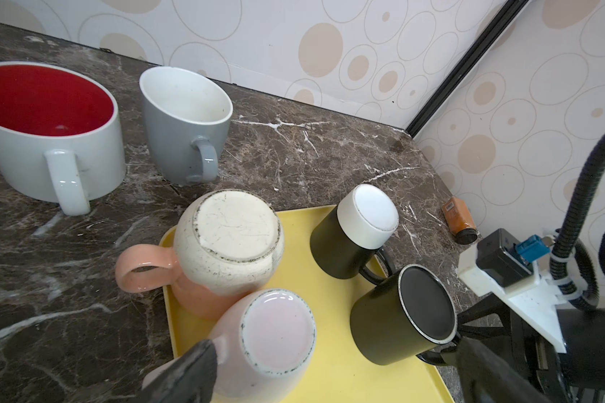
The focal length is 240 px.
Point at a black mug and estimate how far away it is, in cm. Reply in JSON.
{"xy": [352, 233], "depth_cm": 28.5}
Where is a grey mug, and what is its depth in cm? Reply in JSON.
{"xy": [187, 105], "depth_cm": 27.9}
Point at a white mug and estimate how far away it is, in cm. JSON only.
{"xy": [57, 128], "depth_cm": 23.6}
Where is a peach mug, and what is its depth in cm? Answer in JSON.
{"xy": [221, 259], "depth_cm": 17.6}
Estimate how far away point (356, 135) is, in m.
0.606
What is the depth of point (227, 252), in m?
0.182
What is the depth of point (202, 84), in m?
0.274
